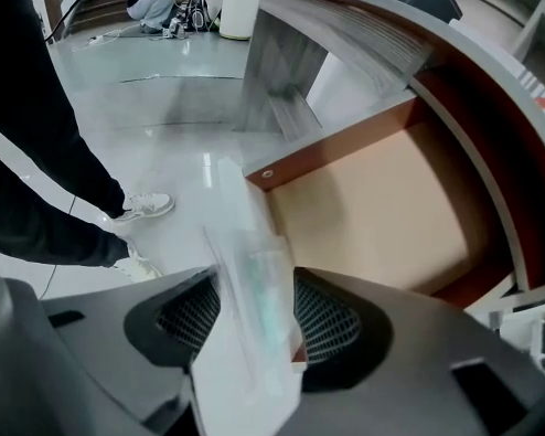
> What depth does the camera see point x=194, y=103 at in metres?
I'd say 0.647 m.
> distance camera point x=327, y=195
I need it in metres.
I'd say 0.184 m.
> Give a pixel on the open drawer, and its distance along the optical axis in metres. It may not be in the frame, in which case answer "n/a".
x=386, y=222, 0.159 m
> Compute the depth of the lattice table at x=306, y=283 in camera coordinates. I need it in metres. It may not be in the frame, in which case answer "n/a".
n/a
